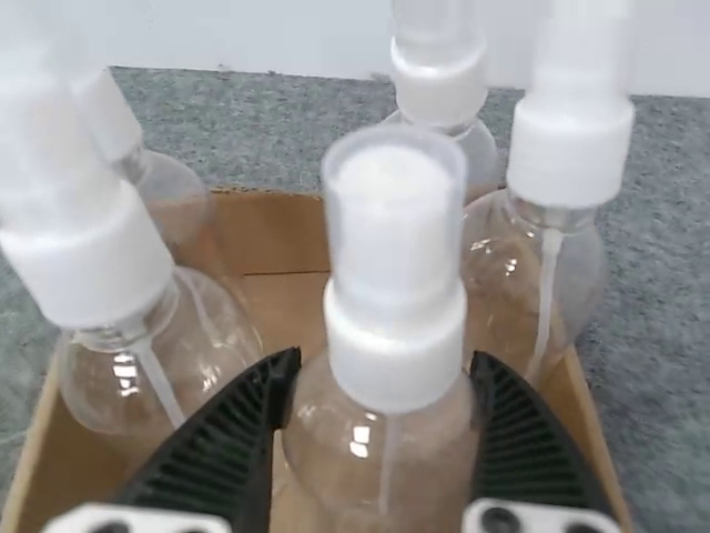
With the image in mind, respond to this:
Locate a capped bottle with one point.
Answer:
(393, 332)

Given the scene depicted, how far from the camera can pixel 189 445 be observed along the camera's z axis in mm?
92

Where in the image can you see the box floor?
(286, 303)

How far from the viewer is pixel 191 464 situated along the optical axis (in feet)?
0.290

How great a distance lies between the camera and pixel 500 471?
87 millimetres

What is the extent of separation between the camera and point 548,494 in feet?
0.271

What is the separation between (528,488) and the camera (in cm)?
8.3
